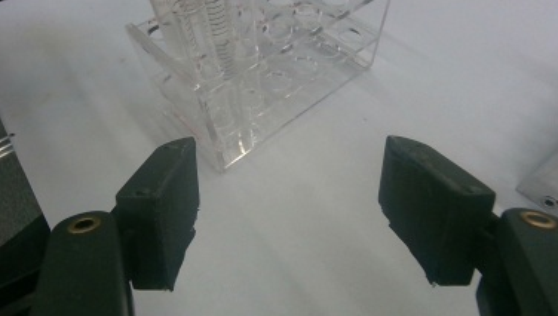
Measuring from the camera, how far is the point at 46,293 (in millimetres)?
51

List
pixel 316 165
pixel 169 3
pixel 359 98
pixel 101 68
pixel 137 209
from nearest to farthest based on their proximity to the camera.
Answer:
pixel 137 209, pixel 169 3, pixel 316 165, pixel 359 98, pixel 101 68

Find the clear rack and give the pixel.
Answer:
[264, 67]

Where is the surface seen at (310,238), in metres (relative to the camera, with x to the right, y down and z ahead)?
(0.018, 0.047, 0.188)

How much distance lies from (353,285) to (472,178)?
114 millimetres

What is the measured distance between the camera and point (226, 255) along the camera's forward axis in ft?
0.60

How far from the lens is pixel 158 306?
0.552 feet

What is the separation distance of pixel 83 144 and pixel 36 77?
101 mm

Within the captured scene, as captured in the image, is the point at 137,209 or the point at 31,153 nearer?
the point at 137,209

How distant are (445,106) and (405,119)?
0.113 feet

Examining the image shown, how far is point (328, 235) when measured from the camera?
189 mm

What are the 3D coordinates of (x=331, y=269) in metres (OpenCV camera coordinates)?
(0.029, 0.061, 0.177)

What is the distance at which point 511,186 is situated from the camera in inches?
8.07

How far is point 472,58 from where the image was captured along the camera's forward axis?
274mm

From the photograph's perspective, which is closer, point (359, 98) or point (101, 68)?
point (359, 98)

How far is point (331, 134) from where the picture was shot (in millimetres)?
231

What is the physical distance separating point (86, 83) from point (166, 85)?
11.5 cm

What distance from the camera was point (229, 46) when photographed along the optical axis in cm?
18.1
